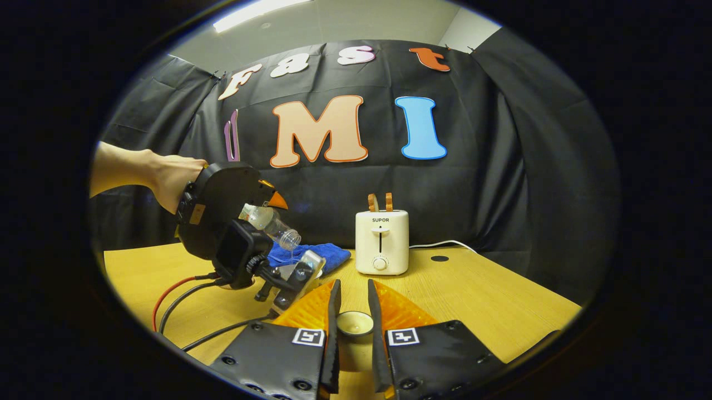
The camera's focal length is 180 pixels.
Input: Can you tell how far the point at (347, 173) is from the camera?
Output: roughly 61.7 cm
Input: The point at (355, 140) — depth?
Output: roughly 59.9 cm
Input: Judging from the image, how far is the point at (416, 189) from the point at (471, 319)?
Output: roughly 49.4 cm
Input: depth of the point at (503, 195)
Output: roughly 50.2 cm
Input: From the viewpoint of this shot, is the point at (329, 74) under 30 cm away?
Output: no
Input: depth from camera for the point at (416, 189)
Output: roughly 58.8 cm
